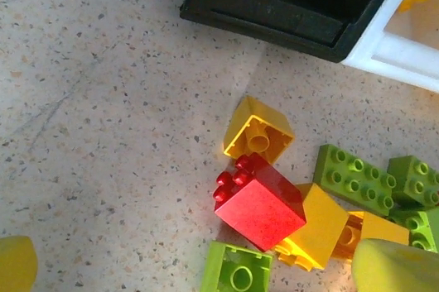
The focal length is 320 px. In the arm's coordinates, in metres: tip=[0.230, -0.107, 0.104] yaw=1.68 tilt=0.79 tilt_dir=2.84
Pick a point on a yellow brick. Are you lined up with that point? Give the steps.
Yellow brick: at (257, 130)
Spot straight below the gripper: (130, 234)
Gap right in the picture ≈ 0.069 m
Gap up in the picture ≈ 0.060 m
Picture right, in the arm's axes = (cos(yaw), sin(yaw)) = (cos(1.68), sin(1.68)) = (-0.109, 0.994)
Picture up, in the arm's axes = (-sin(yaw), cos(yaw)) = (-0.994, -0.109)
Move = gap right × picture right + gap up × picture up = 0.069 × (-0.109, 0.994) + 0.060 × (-0.994, -0.109) = (-0.067, 0.062) m
Target = tip + move = (0.230, -0.107) + (-0.067, 0.062) = (0.163, -0.045) m
Distance to move = √((-0.067)² + 0.062²) = 0.091 m
Lined up (within 0.02 m)? 0.091 ≥ 0.02, so no
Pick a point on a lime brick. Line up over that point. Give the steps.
Lime brick: at (238, 275)
Spot straight below the gripper: (130, 234)
Gap right in the picture ≈ 0.057 m
Gap up in the picture ≈ -0.021 m
Picture right, in the arm's axes = (cos(yaw), sin(yaw)) = (cos(1.68), sin(1.68)) = (-0.109, 0.994)
Picture up, in the arm's axes = (-sin(yaw), cos(yaw)) = (-0.994, -0.109)
Move = gap right × picture right + gap up × picture up = 0.057 × (-0.109, 0.994) + (-0.021) × (-0.994, -0.109) = (0.015, 0.059) m
Target = tip + move = (0.230, -0.107) + (0.015, 0.059) = (0.245, -0.048) m
Distance to move = √(0.015² + 0.059²) = 0.061 m
Lined up to begin with (within 0.02 m)? 0.061 ≥ 0.02, so no
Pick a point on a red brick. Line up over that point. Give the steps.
Red brick: at (259, 202)
Spot straight below the gripper: (130, 234)
Gap right in the picture ≈ 0.059 m
Gap up in the picture ≈ 0.018 m
Picture right, in the arm's axes = (cos(yaw), sin(yaw)) = (cos(1.68), sin(1.68)) = (-0.109, 0.994)
Picture up, in the arm's axes = (-sin(yaw), cos(yaw)) = (-0.994, -0.109)
Move = gap right × picture right + gap up × picture up = 0.059 × (-0.109, 0.994) + 0.018 × (-0.994, -0.109) = (-0.024, 0.057) m
Target = tip + move = (0.230, -0.107) + (-0.024, 0.057) = (0.206, -0.050) m
Distance to move = √((-0.024)² + 0.057²) = 0.062 m
Lined up to begin with (within 0.02 m)? 0.062 ≥ 0.02, so no
